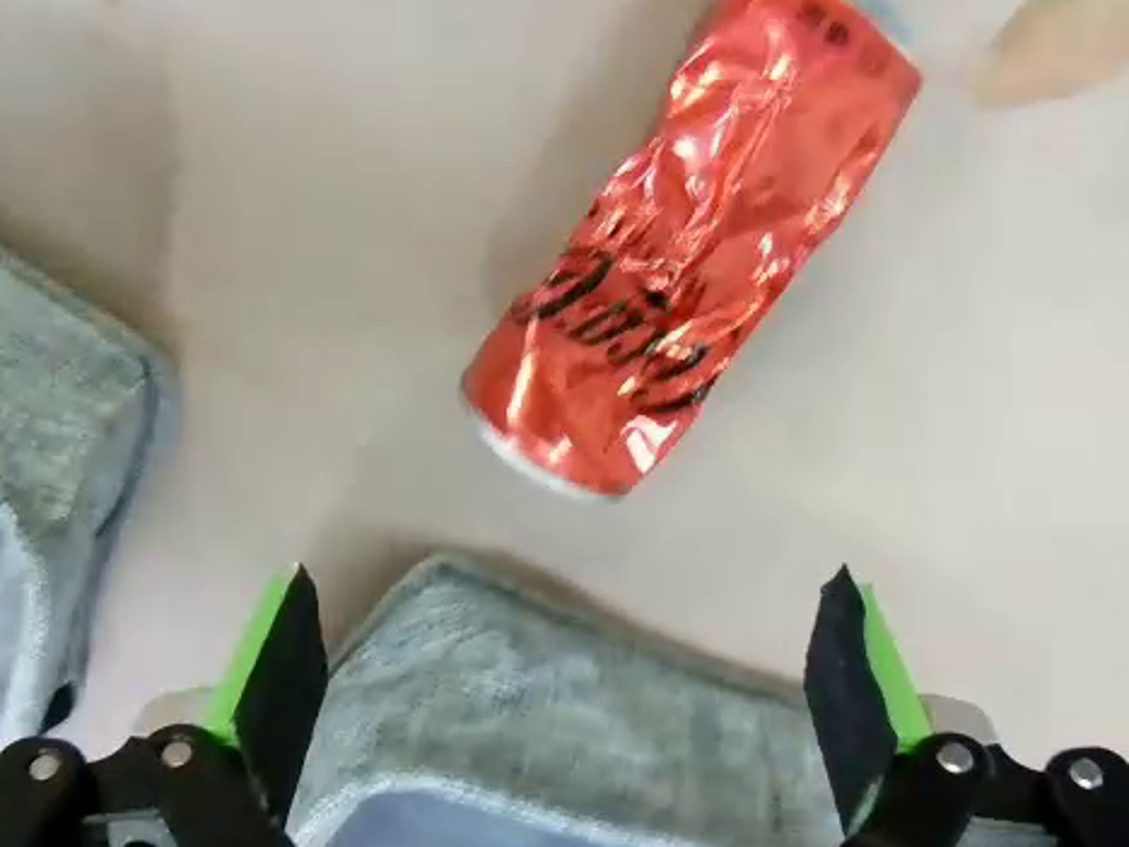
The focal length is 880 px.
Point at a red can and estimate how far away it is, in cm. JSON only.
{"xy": [792, 90], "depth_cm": 16.8}
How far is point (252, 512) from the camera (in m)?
0.261
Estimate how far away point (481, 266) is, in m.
0.230
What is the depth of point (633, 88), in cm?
21.1
